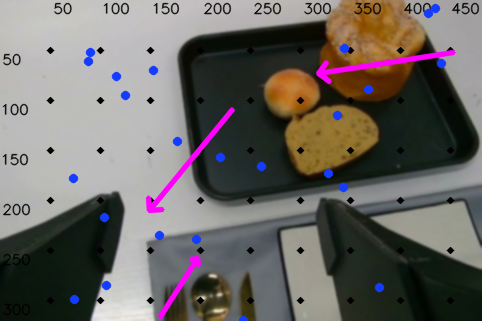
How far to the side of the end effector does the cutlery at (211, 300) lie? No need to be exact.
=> 16mm to the left, approximately.
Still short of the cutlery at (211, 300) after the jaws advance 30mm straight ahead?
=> yep
